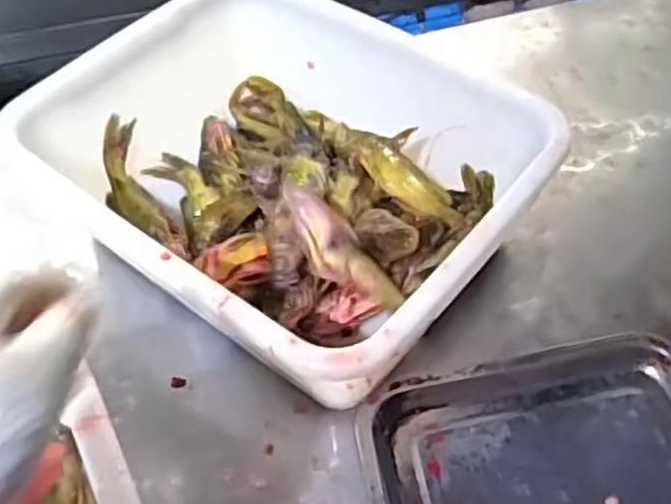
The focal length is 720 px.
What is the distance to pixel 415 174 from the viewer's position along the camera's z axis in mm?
608

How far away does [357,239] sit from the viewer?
0.565 meters

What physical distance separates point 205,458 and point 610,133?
0.474 meters

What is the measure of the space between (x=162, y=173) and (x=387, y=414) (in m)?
0.329

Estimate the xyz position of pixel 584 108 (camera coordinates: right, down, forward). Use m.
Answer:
(0.251, -0.145, 0.722)

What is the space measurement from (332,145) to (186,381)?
0.858 ft

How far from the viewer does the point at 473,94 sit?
607 mm

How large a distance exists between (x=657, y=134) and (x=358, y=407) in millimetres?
397

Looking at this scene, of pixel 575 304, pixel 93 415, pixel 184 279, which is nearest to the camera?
pixel 93 415

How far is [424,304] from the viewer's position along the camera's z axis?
460mm

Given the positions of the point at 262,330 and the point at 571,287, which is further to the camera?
the point at 571,287

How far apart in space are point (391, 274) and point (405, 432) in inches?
5.03

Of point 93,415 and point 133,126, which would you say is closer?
point 93,415

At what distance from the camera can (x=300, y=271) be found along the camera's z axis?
575mm

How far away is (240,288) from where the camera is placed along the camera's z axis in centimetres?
57.7

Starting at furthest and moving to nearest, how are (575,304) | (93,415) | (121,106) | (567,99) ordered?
1. (567,99)
2. (121,106)
3. (575,304)
4. (93,415)

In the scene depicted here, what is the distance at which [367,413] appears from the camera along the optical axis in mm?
531

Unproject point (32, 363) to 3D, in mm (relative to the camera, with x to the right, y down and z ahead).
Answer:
(-115, 43, 279)

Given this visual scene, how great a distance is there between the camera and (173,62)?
682mm

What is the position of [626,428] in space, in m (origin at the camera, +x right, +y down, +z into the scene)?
(0.213, 0.129, 0.526)

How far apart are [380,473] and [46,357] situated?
28.5 centimetres

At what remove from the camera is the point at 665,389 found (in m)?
0.534

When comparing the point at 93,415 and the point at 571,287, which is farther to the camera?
the point at 571,287
